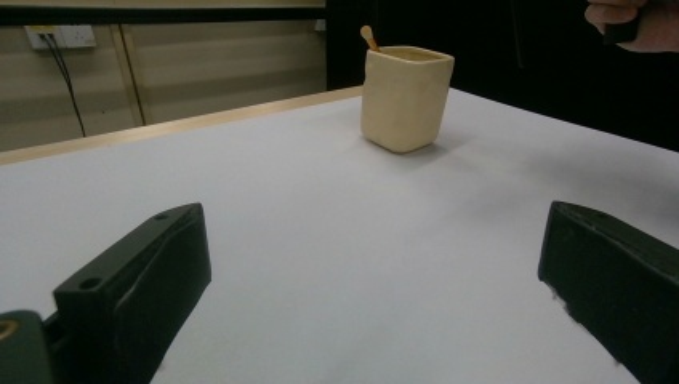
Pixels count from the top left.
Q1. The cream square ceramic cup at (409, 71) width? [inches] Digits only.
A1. 3.9

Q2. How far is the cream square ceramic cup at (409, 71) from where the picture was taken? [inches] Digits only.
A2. 14.4

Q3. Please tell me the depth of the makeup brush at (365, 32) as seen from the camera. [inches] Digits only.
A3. 15.3

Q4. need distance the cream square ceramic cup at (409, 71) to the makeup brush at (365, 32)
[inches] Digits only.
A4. 2.8

